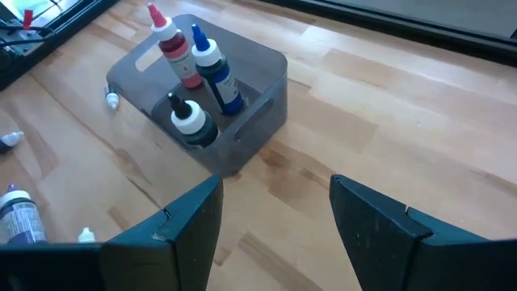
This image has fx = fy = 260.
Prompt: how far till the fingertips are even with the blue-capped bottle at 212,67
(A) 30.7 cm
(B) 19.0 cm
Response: B

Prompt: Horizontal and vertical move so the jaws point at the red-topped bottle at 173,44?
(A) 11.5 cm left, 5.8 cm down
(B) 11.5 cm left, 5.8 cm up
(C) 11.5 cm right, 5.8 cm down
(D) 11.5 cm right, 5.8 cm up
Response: B

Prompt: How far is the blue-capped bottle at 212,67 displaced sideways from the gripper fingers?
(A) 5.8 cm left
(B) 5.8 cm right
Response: A

